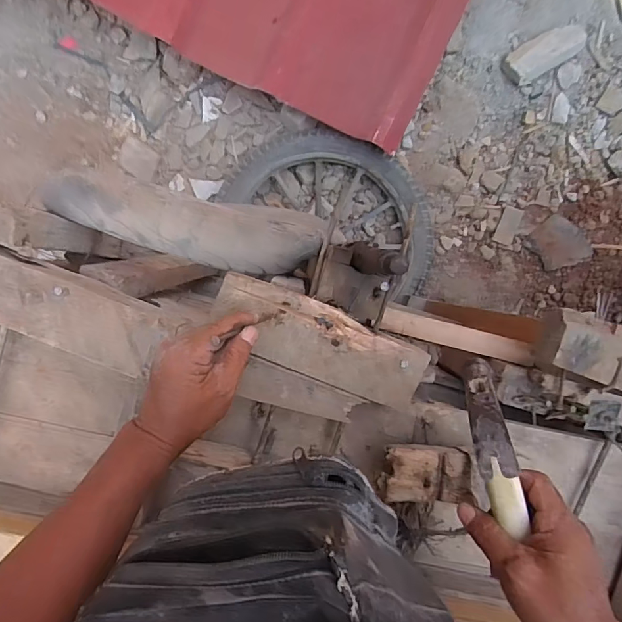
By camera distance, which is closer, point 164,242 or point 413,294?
point 164,242

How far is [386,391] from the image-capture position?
0.480 metres

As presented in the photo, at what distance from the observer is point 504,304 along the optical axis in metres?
1.205

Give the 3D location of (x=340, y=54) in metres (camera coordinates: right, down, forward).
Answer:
(0.065, -0.567, 0.988)

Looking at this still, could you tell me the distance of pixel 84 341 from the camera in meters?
0.464

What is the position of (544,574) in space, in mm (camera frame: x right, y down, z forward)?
(160, 181, 307)

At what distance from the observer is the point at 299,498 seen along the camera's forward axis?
0.264m

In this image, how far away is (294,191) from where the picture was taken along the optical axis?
1.141 meters

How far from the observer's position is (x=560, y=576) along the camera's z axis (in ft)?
1.002

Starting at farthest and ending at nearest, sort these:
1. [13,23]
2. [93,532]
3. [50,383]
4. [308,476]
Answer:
1. [13,23]
2. [50,383]
3. [93,532]
4. [308,476]

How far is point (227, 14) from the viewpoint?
3.270ft

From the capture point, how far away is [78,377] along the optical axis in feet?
1.658

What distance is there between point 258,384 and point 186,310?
200 millimetres

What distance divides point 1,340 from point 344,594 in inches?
17.98

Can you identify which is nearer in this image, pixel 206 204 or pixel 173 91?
pixel 206 204

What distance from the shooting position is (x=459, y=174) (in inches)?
45.28

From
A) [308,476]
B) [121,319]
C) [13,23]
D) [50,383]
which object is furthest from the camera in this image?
[13,23]

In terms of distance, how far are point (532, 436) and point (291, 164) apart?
2.655ft

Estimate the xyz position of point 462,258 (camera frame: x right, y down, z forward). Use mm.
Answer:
(399, -139, 1179)

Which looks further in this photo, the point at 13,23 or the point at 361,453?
the point at 13,23

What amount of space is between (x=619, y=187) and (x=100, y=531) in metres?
1.369

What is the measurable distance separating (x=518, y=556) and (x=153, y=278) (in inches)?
20.96

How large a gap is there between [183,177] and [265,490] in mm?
1041
